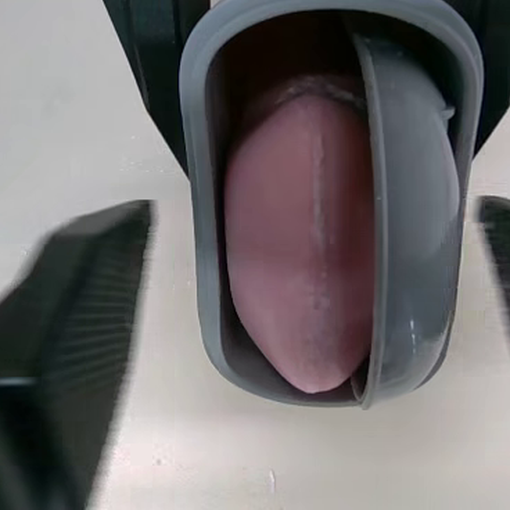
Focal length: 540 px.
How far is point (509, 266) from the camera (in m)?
0.087
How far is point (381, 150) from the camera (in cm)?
6.8
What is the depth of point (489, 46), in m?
0.083
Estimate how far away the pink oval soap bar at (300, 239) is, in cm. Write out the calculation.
Physical size ~ 4.2 cm
Edges: (300, 94), (300, 390)
Size in pixels = 390 - 94 = 296 px
Depth = focal length * physical size / size in pixels = 540 * 4.2 / 296 = 7.7 cm
